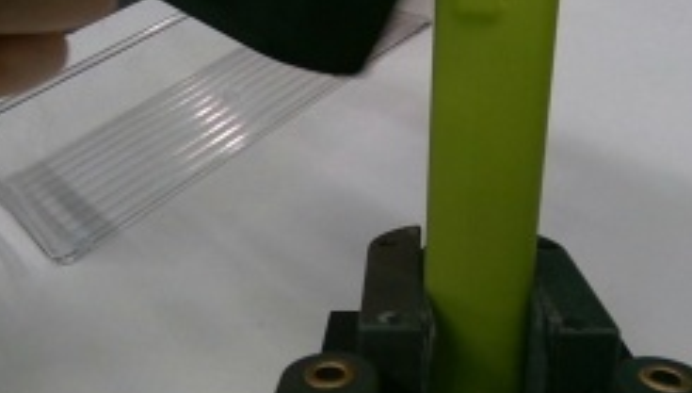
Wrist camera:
- Which is nearer to us in this shot, the spot at pixel (x=385, y=188) or the spot at pixel (x=552, y=315)? Tell me briefly.
- The closer one is the spot at pixel (x=552, y=315).
- Checking: how far is the spot at pixel (x=97, y=120) from my camera right now? Tell me briefly.
- 36.9 cm, roughly.
- Depth reading at the spot at pixel (x=100, y=151)? Tell me briefly.
- 34.2 cm or so.
- Less than 9.6 cm from the camera: is that where the spot at pixel (x=314, y=258) is?
- No.
- What's the as-the-crow-flies distance from the spot at pixel (x=450, y=188) to the spot at pixel (x=552, y=315)? Tell me briefly.
- That's roughly 2.0 cm.
- What's the camera depth reading for the spot at pixel (x=266, y=264)? Tell me briefly.
- That's 24.4 cm.
- Please tell me the depth of the spot at pixel (x=450, y=188) as seen from the camera. Tell me briefly.
- It's 7.7 cm away.
